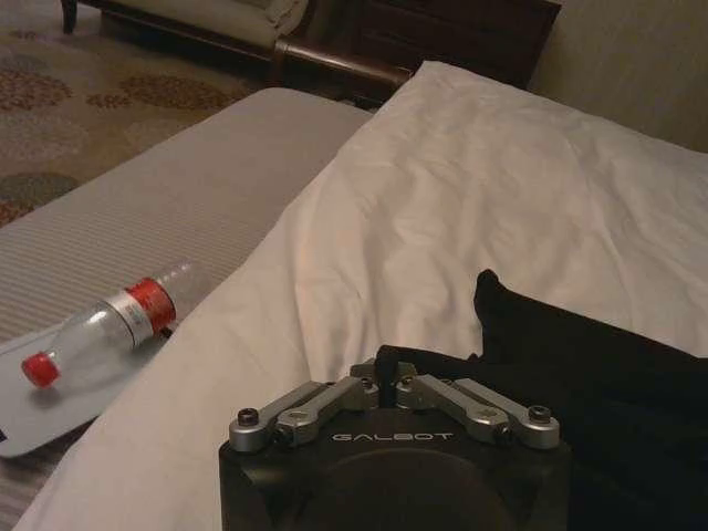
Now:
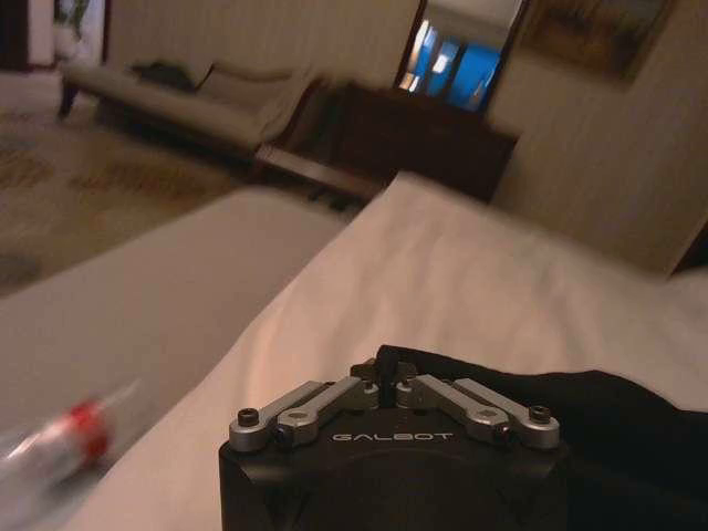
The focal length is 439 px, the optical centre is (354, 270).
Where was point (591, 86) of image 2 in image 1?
out of view
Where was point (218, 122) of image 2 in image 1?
[229, 20]
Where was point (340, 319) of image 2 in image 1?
[382, 189]
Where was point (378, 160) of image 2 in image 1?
[404, 49]
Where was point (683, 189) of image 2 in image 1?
out of view
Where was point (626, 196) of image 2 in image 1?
[684, 65]
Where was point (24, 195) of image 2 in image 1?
[49, 114]
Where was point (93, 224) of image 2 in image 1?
[120, 139]
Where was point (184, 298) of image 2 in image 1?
[222, 191]
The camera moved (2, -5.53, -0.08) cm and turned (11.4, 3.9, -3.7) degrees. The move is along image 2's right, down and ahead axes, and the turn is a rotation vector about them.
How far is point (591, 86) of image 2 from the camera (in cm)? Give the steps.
In image 1: out of view, so can't triangulate
Depth by eye ≈ 283.0 cm
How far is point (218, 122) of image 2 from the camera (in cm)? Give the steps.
In image 1: (229, 20)
Lens distortion: small
With the camera's turn undone = (229, 20) rotated by (-11.4, -3.9, 3.7) degrees = (221, 114)
Shift in y = 114 - 122 = -8 px, too small to triangulate
Depth by eye ≈ 276.9 cm
